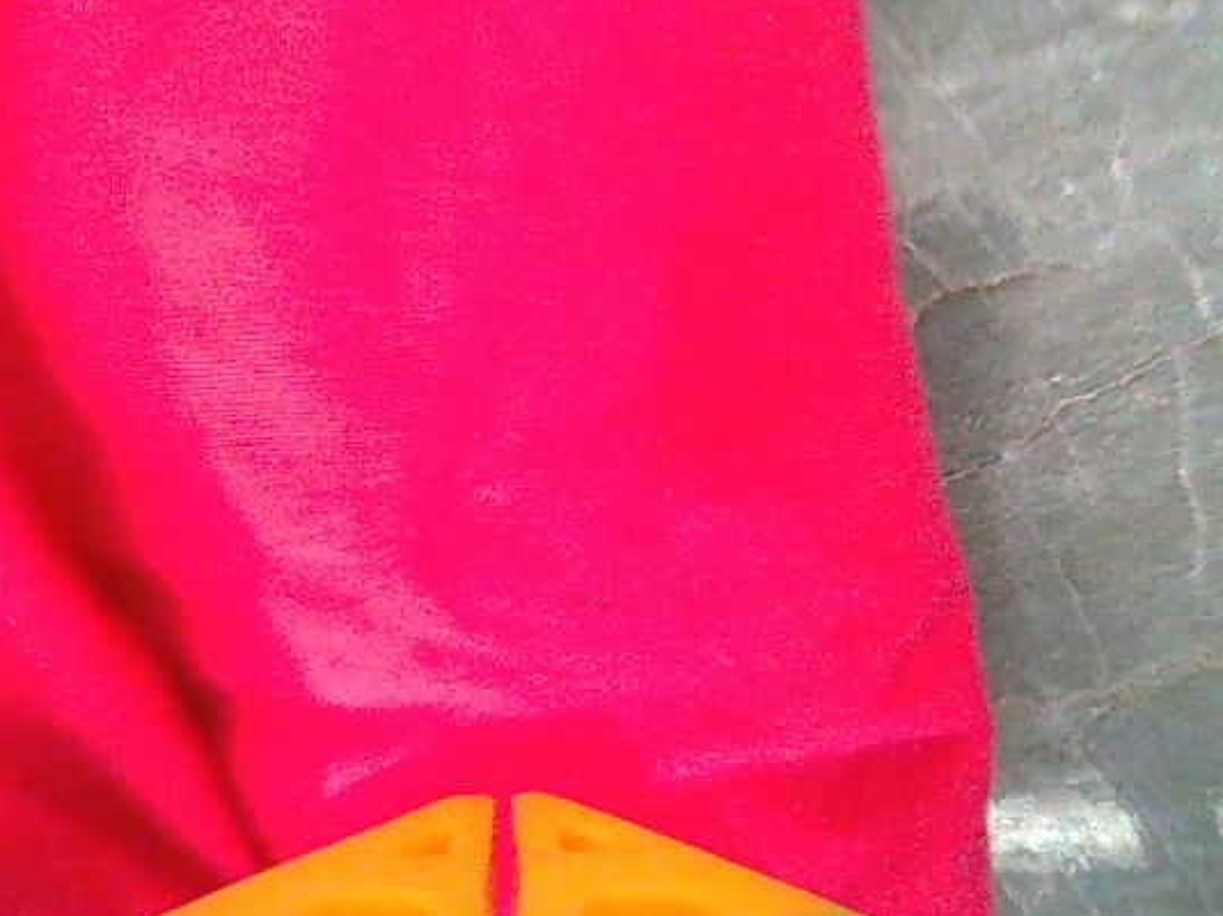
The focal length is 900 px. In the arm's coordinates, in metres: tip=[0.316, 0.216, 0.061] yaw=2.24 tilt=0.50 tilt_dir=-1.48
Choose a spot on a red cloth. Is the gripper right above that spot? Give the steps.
Red cloth: pixel (447, 369)
Where the gripper would land: (594, 727)
Offset right in the picture: about -0.021 m
Offset up in the picture: about 0.047 m
Picture right, in the arm's axes = (cos(yaw), sin(yaw)) = (cos(2.24), sin(2.24)) = (-0.620, 0.784)
Picture up, in the arm's axes = (-sin(yaw), cos(yaw)) = (-0.784, -0.620)
Move = offset right * picture right + offset up * picture up = -0.021 * (-0.620, 0.784) + 0.047 * (-0.784, -0.620) = (-0.024, -0.046) m
Goal = tip + move = (0.316, 0.216) + (-0.024, -0.046) = (0.292, 0.170) m
Distance to move = sqrt((-0.024)^2 + (-0.046)^2) = 0.052 m
Lined up (within 0.02 m)? 0.052 >= 0.02, so no
